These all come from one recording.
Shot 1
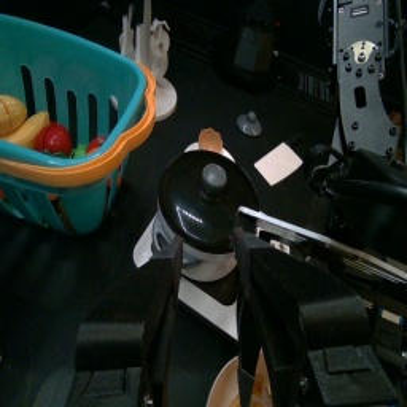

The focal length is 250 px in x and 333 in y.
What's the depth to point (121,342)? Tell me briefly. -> 6.9 centimeters, roughly.
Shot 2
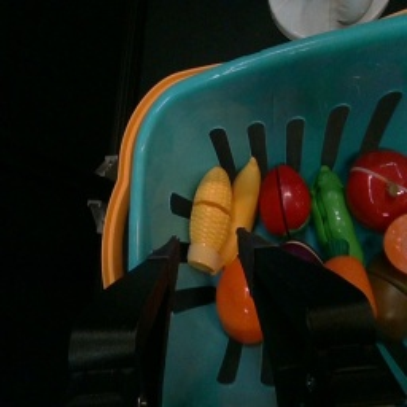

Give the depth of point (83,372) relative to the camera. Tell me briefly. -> Somewhere near 6.9 centimeters.
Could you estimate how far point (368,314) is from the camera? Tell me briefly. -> Estimated at 7.2 centimeters.
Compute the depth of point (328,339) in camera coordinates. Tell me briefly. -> It's roughly 7.1 centimeters from the lens.
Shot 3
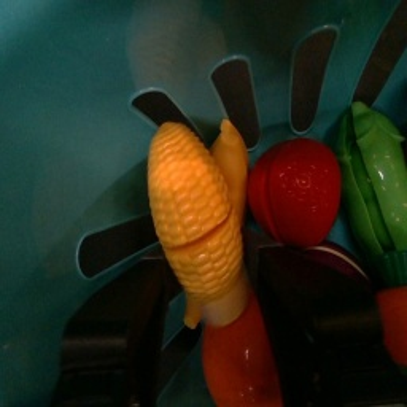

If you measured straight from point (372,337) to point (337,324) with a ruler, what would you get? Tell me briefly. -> Around 1.1 centimeters, point to point.
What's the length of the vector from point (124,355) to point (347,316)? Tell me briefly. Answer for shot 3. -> ~6.4 centimeters
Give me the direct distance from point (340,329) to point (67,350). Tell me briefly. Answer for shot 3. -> Close to 7.8 centimeters.
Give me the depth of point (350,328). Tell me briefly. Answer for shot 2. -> 7.1 centimeters.
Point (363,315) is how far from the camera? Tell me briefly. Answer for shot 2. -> 7.2 centimeters from the camera.
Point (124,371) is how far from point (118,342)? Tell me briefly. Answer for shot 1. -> Approximately 0.6 centimeters.
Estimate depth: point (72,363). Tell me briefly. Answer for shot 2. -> The depth is 6.8 centimeters.
